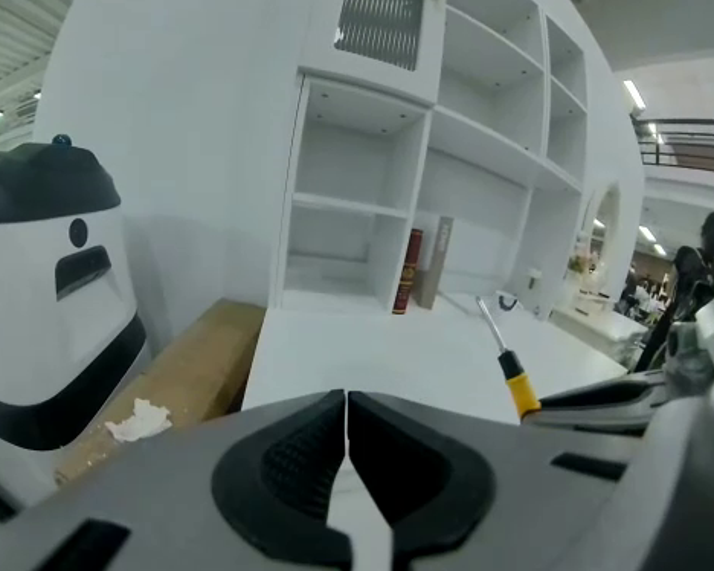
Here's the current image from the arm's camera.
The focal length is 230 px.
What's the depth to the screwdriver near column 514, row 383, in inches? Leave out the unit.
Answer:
5.8
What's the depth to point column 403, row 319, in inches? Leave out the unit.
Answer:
22.9
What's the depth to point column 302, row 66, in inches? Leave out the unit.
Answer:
13.0
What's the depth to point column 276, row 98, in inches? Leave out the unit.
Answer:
21.7
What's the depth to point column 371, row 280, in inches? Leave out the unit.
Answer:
28.2
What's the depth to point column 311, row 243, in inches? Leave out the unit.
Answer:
28.1
